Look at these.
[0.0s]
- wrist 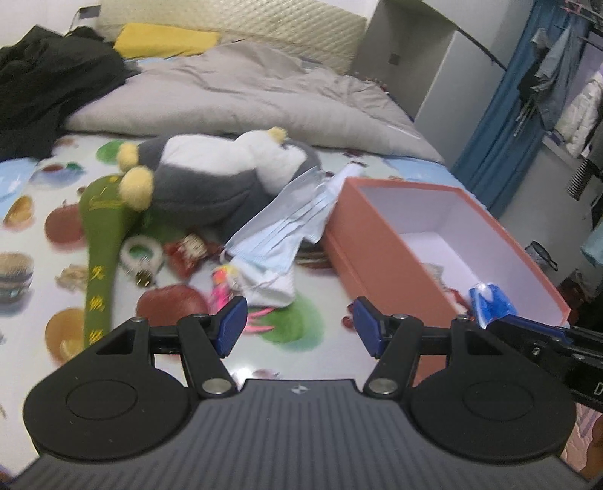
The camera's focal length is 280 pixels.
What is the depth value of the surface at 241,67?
88.1 cm
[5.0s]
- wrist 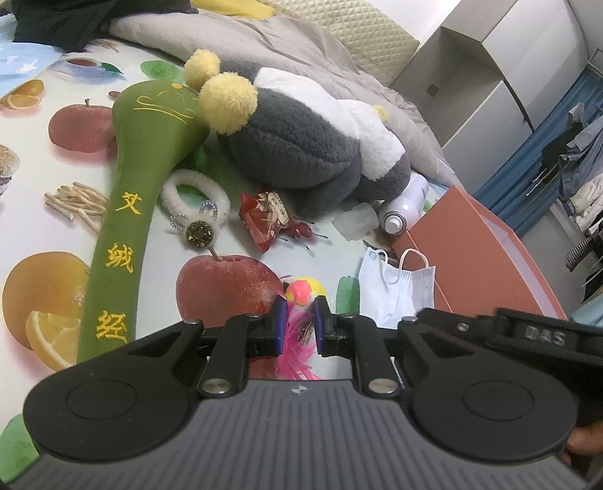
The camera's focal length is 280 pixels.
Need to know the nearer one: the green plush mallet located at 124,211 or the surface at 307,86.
the green plush mallet located at 124,211
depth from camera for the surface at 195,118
21.9 cm
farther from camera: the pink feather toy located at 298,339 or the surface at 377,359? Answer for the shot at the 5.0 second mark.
the pink feather toy located at 298,339
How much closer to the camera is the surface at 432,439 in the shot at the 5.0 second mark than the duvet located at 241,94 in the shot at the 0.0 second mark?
63.3 cm
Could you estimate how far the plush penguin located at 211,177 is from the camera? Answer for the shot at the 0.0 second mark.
32.6 cm
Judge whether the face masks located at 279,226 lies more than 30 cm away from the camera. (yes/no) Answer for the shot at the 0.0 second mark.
yes
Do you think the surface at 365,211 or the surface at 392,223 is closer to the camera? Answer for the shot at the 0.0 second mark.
the surface at 365,211
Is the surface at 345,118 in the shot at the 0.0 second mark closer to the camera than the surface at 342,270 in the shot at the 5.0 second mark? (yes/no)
no
